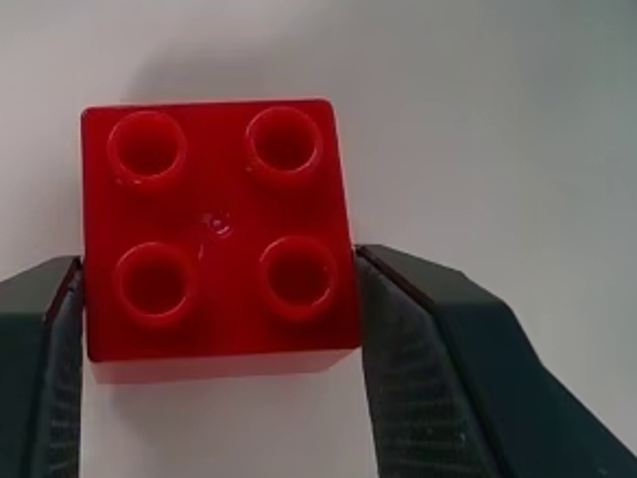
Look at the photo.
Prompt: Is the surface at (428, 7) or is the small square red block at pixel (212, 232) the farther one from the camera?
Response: the surface at (428, 7)

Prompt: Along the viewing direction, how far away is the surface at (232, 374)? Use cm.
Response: about 11 cm

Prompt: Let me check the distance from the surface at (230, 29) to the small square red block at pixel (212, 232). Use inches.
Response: about 2 in

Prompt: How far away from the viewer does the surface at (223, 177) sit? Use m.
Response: about 0.10 m

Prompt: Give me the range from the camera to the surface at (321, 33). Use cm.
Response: about 14 cm

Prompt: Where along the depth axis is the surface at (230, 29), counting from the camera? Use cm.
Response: about 13 cm

